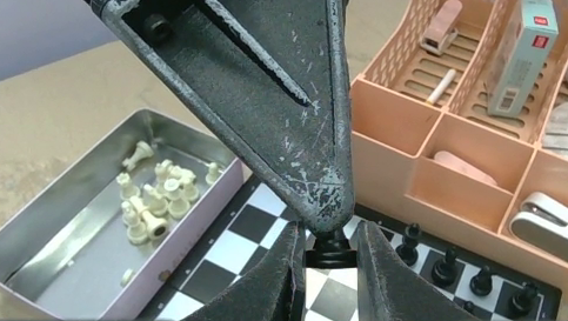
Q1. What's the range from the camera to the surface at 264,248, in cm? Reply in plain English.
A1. The distance between the lens and the surface at 264,248 is 41.6 centimetres.

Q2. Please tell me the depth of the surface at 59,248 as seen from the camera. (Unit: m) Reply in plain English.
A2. Seen from the camera, the surface at 59,248 lies at a depth of 0.439 metres.

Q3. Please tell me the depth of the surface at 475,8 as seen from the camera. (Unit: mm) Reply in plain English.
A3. The surface at 475,8 appears at a camera distance of 602 millimetres.

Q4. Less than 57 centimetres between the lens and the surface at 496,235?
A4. Yes

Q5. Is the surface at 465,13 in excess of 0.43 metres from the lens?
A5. Yes

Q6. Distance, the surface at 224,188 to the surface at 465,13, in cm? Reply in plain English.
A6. The straight-line distance between the surface at 224,188 and the surface at 465,13 is 38.1 centimetres.

